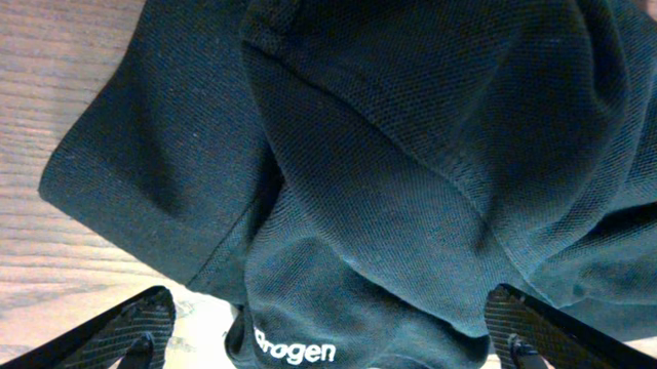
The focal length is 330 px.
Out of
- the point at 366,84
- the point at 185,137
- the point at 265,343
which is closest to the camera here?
the point at 366,84

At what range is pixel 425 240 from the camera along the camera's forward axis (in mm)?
111

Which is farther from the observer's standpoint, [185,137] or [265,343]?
[265,343]

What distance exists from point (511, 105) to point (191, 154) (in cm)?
10.5

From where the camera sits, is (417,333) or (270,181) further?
(417,333)

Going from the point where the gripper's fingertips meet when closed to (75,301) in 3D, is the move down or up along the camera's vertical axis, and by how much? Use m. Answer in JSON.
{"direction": "down", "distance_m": 0.024}

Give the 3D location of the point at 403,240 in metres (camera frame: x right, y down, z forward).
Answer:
(0.024, 0.018, 0.108)

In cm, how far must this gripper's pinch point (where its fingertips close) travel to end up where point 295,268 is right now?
3.0

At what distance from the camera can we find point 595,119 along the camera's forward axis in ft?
0.339

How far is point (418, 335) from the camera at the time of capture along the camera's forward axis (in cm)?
15.1

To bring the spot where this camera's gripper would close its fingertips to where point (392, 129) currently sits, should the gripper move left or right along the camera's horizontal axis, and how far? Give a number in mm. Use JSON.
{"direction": "right", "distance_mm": 18}

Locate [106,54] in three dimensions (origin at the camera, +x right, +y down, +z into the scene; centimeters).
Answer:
(-7.5, -4.4, 11.1)

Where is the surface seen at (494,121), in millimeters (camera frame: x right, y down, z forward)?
(51, -20, 103)

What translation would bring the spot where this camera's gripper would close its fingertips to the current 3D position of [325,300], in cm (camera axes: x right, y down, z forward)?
(-0.1, 1.1, 3.4)

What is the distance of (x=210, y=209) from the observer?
12.1 cm

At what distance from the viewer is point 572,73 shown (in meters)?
0.100

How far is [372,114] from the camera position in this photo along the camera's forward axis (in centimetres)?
8.9

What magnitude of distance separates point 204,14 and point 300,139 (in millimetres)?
47

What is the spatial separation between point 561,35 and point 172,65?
4.53 inches

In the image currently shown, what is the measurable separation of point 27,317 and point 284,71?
18.6cm

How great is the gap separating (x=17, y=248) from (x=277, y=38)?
0.151 meters

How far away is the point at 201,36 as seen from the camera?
97 mm

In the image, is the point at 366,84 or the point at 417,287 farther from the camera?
the point at 417,287

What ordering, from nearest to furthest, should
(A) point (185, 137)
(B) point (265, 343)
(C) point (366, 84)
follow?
(C) point (366, 84), (A) point (185, 137), (B) point (265, 343)

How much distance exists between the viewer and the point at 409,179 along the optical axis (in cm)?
9.9

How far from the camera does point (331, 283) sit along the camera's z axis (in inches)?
5.04

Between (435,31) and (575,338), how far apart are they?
76mm
